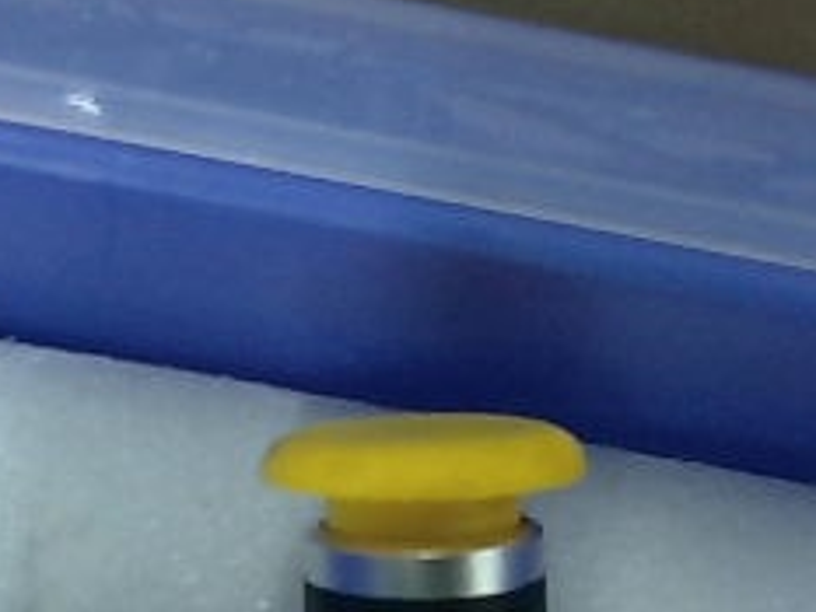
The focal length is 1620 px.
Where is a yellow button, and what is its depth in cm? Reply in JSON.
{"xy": [411, 484], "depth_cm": 18.5}
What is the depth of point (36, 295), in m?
0.208
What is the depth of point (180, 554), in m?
0.221
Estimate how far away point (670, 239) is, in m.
0.191
